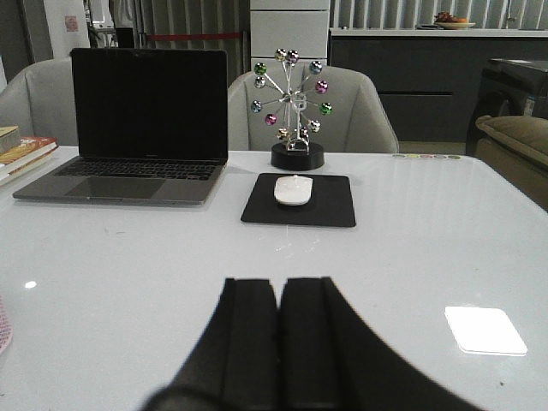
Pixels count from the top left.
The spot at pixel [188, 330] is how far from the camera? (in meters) 0.389 m
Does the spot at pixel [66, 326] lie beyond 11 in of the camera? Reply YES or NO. YES
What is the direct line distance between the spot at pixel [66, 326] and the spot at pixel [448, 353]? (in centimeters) 34.3 cm
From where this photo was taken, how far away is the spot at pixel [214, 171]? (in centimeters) 76.2 cm
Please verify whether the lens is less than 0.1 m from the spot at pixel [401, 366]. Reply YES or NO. YES
